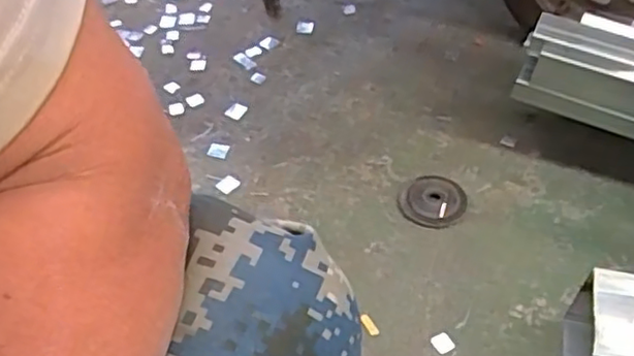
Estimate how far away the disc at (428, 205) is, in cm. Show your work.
Edges: (397, 201), (468, 201)
Actual size: about 9.8 cm
Size in pixels = 468 - 397 = 71 px
Focal length: about 670 px
Depth = focal length * actual size / size in pixels = 670 * 9.8 / 71 = 92.5 cm
